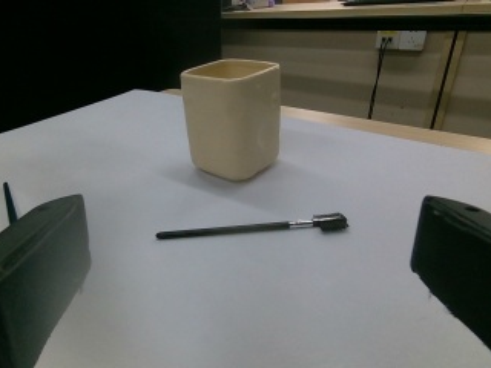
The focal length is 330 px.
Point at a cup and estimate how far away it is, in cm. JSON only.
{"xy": [232, 117], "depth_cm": 31.1}
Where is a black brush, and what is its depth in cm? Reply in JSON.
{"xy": [255, 226], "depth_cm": 28.3}
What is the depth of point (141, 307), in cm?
22.4
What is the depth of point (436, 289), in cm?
7.6
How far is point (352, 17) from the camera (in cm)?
103.1
